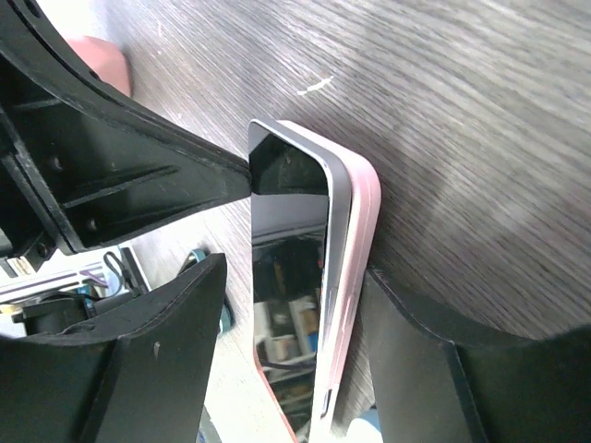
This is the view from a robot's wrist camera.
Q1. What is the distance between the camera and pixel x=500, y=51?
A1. About 95 mm.

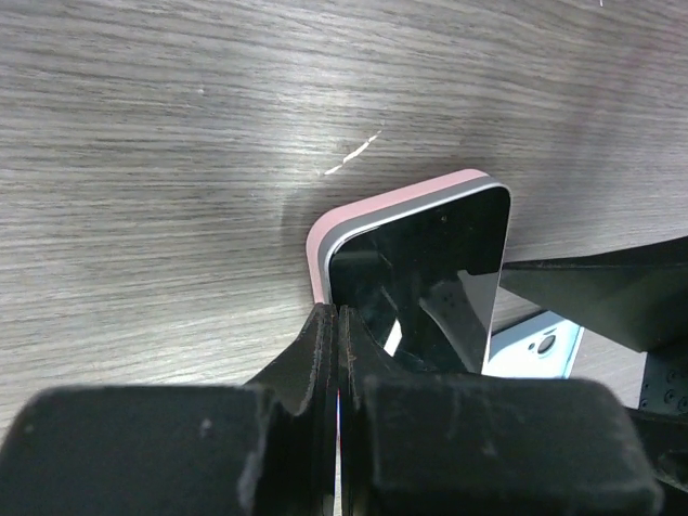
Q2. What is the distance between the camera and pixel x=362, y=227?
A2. About 136 mm.

